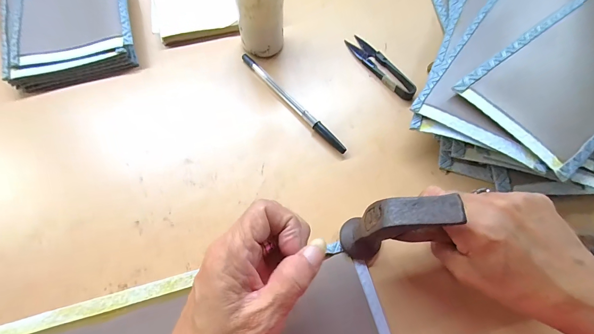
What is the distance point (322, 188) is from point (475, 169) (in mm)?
144

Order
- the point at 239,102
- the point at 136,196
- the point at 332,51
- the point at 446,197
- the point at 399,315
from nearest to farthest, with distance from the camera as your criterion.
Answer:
1. the point at 446,197
2. the point at 399,315
3. the point at 136,196
4. the point at 239,102
5. the point at 332,51

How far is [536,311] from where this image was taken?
17.5 centimetres

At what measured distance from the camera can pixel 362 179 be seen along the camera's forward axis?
269 mm

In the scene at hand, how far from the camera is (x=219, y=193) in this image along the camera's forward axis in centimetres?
26.1

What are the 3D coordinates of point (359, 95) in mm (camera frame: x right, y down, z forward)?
(64, -74, 309)

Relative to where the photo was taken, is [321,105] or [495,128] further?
[321,105]

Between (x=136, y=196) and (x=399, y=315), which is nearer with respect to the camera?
(x=399, y=315)

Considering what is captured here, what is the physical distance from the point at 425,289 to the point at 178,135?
250mm

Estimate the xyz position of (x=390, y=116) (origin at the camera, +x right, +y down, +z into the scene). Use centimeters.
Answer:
(9.2, -5.0, 29.6)

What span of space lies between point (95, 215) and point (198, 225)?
0.087m

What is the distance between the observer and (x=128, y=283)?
22.9 centimetres

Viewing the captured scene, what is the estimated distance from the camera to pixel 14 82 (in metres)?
0.286

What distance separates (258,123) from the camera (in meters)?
0.292

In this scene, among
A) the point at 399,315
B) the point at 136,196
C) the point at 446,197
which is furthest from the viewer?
the point at 136,196

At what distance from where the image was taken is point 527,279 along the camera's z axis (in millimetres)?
172

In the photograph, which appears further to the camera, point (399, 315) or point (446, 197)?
point (399, 315)

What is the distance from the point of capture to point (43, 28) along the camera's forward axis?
1.049 feet

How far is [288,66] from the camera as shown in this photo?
0.323m

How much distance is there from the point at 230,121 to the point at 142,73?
109mm

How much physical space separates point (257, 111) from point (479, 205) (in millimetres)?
204

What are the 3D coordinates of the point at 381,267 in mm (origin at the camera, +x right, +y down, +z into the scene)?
(68, 80, 241)
